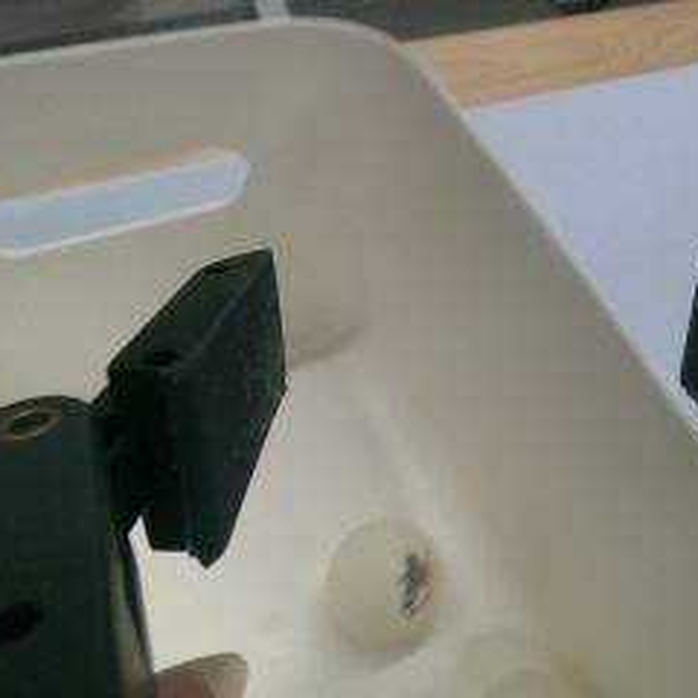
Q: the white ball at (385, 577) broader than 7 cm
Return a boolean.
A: false
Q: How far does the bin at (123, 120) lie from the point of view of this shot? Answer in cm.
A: About 17.8 cm from the camera.
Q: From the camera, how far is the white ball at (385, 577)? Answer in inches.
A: 9.2 in or so.
